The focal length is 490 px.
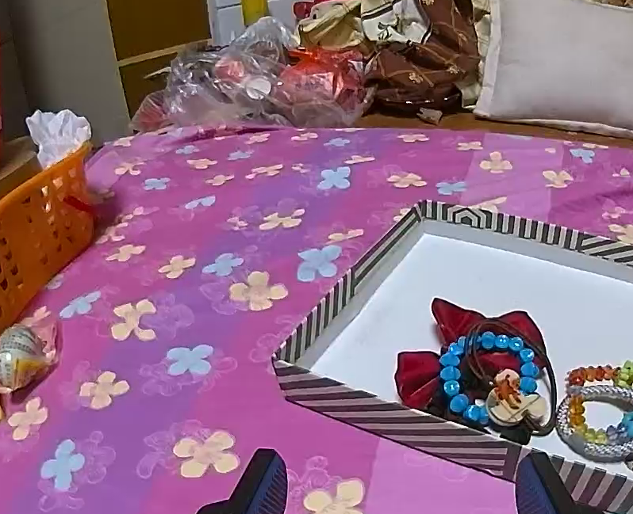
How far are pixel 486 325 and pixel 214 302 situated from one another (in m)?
0.216

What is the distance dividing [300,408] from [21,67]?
1703 mm

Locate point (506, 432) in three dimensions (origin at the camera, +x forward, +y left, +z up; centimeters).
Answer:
(24.2, -10.4, -9.5)

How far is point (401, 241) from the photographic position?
40.8 cm

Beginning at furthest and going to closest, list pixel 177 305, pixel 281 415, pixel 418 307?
pixel 177 305 → pixel 418 307 → pixel 281 415

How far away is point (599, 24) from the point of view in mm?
812

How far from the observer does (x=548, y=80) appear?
81.0cm

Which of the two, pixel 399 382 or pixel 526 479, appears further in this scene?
pixel 399 382

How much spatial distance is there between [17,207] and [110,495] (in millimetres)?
326

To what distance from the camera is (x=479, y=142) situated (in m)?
0.662

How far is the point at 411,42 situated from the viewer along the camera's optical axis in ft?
2.875

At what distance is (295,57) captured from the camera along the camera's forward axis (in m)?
0.954

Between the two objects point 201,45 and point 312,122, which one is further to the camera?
point 201,45

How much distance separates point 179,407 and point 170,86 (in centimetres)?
68.9

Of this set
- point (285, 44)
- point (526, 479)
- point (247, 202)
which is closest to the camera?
point (526, 479)

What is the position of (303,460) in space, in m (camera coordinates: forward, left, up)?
(0.261, 0.010, -0.114)

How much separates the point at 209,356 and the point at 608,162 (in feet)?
1.757

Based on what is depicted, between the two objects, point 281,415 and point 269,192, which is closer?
point 281,415

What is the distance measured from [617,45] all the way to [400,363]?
90.3cm

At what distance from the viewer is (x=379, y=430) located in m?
0.262

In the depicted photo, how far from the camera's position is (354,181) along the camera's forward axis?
572 mm

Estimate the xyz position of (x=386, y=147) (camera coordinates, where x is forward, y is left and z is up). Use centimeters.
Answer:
(67.1, -9.4, 15.5)

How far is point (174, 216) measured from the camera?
1.858 feet
